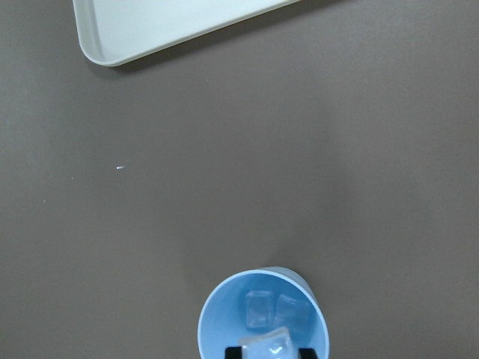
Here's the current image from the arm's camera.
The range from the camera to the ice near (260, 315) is 27.3 cm.
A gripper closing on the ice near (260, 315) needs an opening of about 2.1 cm.
